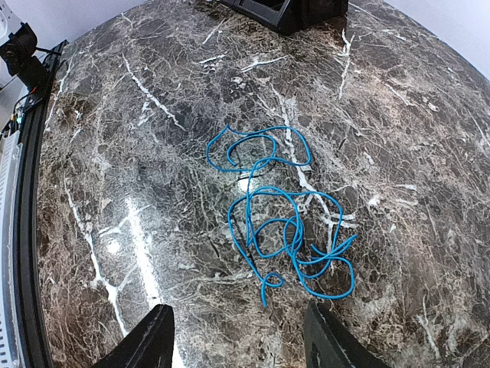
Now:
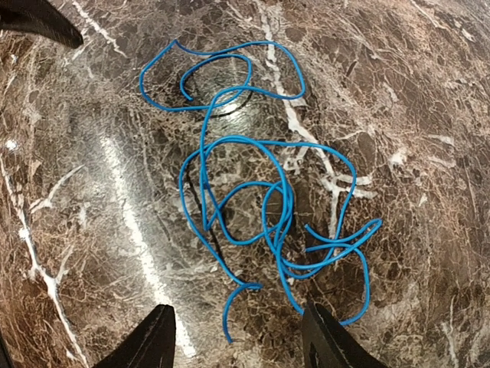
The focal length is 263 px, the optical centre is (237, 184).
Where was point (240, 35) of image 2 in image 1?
[267, 121]
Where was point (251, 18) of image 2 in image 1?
[274, 108]
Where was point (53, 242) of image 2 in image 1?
[120, 259]
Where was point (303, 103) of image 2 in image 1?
[309, 168]
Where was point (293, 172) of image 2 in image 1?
[303, 212]
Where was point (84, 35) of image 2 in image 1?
[147, 107]
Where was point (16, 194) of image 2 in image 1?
[84, 222]
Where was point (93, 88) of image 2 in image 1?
[159, 150]
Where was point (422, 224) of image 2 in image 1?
[393, 244]
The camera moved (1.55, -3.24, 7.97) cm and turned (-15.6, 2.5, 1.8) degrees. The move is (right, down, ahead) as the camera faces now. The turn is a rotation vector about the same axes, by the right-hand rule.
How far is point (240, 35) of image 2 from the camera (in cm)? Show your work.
Match in image 1: (267, 121)
Lens distortion: too large to triangulate
Depth ≈ 17.7 cm
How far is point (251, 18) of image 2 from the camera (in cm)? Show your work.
Match in image 1: (274, 108)
Lens distortion: too large to triangulate
Depth ≈ 17.9 cm
